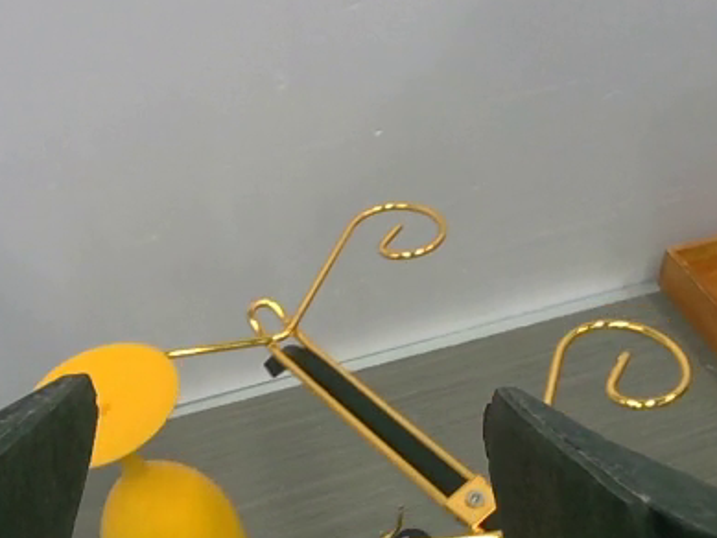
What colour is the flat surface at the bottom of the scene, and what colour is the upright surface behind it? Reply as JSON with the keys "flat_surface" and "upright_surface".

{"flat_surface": "dark grey", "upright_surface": "light grey"}

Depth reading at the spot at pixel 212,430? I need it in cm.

65.9 cm.

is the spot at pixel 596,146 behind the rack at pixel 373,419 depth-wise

Yep.

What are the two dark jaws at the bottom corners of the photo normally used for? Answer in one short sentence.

They are normally used for gripping and picking up objects.

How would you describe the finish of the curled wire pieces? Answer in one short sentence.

They have a shiny, metallic gold finish.

